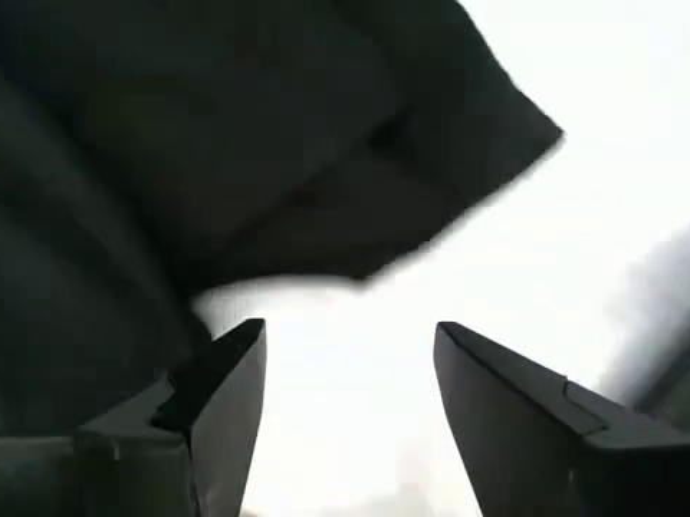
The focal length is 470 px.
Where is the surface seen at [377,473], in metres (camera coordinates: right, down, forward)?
(0.014, 0.098, 0.213)

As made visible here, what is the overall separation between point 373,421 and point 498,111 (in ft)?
0.454

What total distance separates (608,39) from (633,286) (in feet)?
0.304

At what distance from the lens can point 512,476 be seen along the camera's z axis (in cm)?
7.6

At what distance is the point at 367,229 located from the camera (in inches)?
7.44

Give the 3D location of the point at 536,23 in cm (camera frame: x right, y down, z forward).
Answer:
(6.9, -8.5, 17.3)

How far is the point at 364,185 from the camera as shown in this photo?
0.186m

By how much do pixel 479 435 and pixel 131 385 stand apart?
0.155 meters

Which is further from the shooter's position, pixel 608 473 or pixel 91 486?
pixel 608 473

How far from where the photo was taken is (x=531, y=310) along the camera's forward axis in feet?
0.639

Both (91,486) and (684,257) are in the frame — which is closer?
(91,486)

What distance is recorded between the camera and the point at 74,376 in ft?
0.604

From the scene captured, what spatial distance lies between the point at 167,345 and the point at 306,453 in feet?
0.266

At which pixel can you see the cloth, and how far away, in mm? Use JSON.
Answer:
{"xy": [276, 160], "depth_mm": 183}

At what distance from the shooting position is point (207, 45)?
0.580 feet

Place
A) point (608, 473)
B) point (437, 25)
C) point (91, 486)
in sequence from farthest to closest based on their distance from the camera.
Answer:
1. point (437, 25)
2. point (608, 473)
3. point (91, 486)

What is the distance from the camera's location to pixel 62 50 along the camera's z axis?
6.96 inches

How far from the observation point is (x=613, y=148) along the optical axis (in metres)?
0.181
